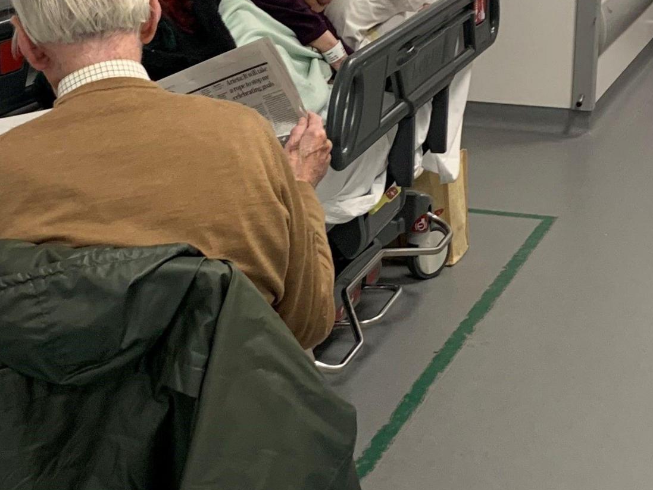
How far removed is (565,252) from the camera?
154 inches

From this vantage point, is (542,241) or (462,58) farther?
(542,241)

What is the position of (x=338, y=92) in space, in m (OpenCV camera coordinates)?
(0.02, -0.29, 2.50)

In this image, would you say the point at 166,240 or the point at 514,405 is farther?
the point at 514,405

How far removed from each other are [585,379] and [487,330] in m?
0.35

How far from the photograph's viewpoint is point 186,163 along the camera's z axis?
1.54 metres

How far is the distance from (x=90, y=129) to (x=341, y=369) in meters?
1.67

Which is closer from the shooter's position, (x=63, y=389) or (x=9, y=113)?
(x=63, y=389)

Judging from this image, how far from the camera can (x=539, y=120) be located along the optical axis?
5275 mm

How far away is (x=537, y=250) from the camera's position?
3.94 meters

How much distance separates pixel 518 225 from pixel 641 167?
2.63ft

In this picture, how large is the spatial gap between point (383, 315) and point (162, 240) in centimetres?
200

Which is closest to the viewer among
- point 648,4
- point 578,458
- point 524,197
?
point 578,458

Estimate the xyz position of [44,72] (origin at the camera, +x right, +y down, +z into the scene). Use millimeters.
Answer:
(-381, -232, 1754)

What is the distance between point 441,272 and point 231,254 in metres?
2.26

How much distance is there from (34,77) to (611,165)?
2447 millimetres

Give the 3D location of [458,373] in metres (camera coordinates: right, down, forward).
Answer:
(0.31, 0.30, 3.15)

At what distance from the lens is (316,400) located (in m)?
1.42

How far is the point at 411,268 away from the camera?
3740mm

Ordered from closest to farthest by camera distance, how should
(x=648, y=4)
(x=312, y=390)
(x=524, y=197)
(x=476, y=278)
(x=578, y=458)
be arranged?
(x=312, y=390)
(x=578, y=458)
(x=476, y=278)
(x=524, y=197)
(x=648, y=4)

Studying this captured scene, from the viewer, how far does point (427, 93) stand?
297 cm

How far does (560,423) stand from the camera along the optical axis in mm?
2916

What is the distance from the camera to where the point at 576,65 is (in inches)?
201
